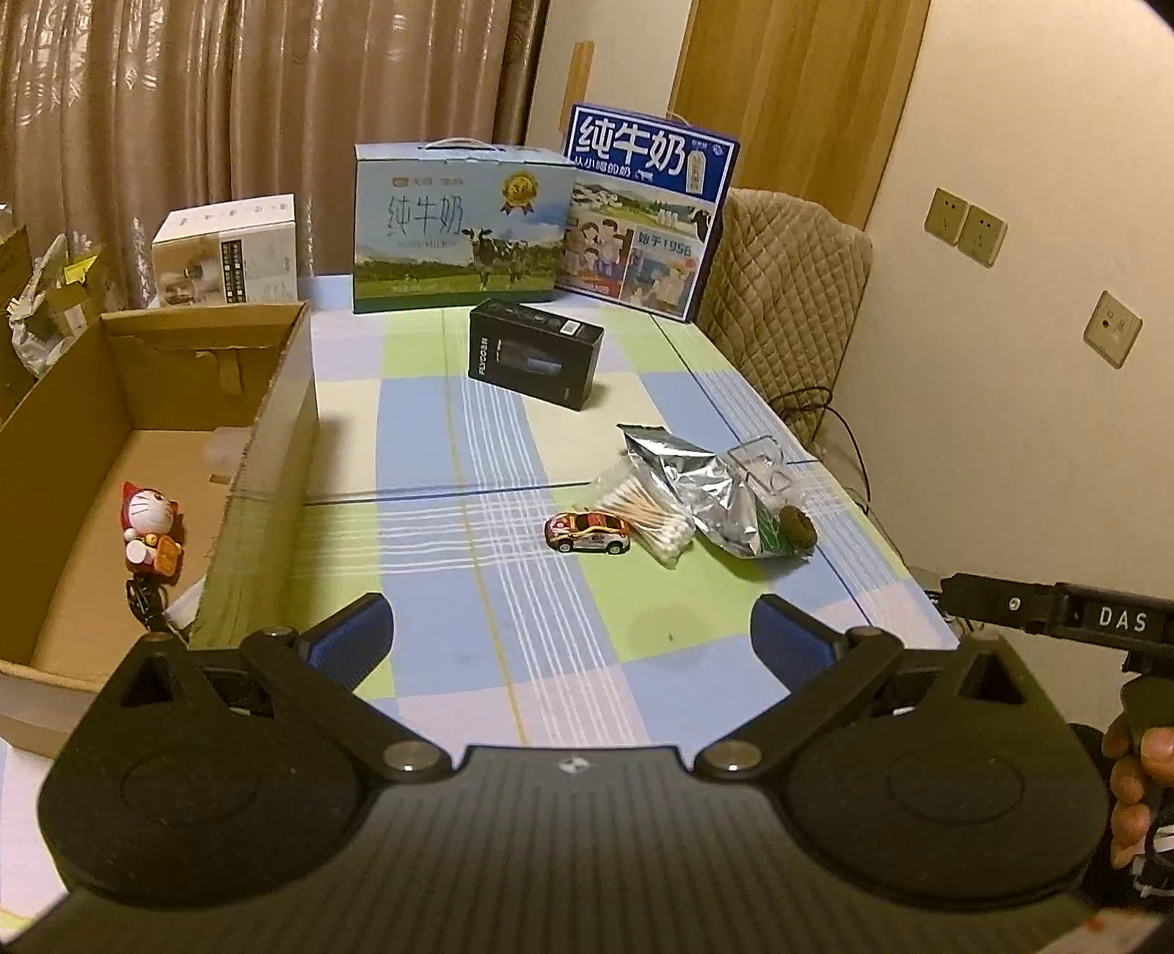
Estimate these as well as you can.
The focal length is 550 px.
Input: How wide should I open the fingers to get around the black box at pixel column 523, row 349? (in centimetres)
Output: Around 8.5 cm, I'd say.
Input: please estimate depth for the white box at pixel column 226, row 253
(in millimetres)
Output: Approximately 491 mm.
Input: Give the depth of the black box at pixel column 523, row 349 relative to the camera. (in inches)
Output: I'd estimate 20.7 in.
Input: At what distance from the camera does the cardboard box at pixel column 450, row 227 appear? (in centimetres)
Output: Estimated at 60.2 cm.
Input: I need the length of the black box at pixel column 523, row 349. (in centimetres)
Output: around 12.8 cm
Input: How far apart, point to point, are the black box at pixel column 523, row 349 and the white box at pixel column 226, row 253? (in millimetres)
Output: I'd say 366 mm.
